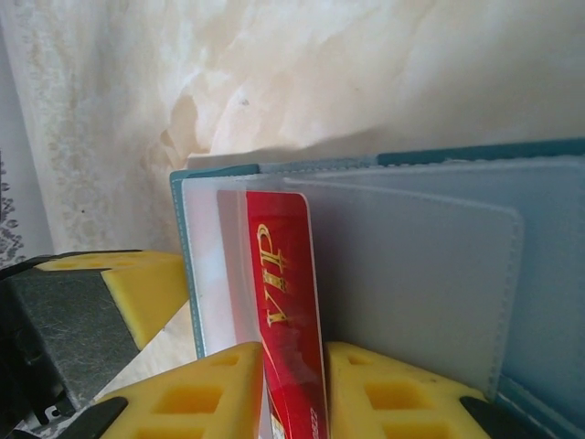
<question>What's the z-distance of the red credit card lettered VIP @ <283, 301> from the camera? Tell me briefly.</question>
<answer>Maybe 9.0 cm.</answer>
<question>Lateral shift needed to align the end effector with the red credit card lettered VIP @ <283, 301>? Reply in plain English.</question>
<answer>For the red credit card lettered VIP @ <283, 301>: 0.3 cm to the left.</answer>
